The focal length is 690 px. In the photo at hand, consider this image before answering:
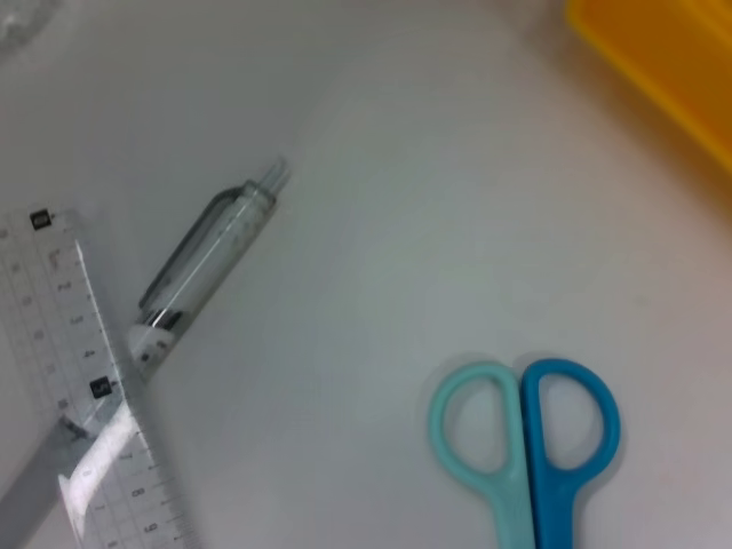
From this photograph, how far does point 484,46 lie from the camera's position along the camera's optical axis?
0.221m

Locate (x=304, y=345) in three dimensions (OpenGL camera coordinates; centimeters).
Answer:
(-2.0, -2.0, -20.2)

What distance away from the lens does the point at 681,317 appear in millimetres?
202

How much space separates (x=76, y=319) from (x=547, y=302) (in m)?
0.135

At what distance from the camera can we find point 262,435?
19.7 cm

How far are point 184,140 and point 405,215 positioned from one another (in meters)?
0.073

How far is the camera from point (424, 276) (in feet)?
0.675

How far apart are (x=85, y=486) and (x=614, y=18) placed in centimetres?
18.8

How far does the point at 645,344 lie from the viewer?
200 millimetres

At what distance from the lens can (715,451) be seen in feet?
0.635

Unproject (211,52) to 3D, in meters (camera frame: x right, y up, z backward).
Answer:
(-0.052, 0.071, -0.222)

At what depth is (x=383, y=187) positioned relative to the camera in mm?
212

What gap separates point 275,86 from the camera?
0.219 meters

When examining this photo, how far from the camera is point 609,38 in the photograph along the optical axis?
0.187 meters

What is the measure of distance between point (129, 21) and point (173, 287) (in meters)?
0.092

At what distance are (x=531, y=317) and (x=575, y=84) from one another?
76mm

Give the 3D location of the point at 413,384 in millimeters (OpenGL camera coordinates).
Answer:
(11, -31, -199)

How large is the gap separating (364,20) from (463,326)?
4.08 inches
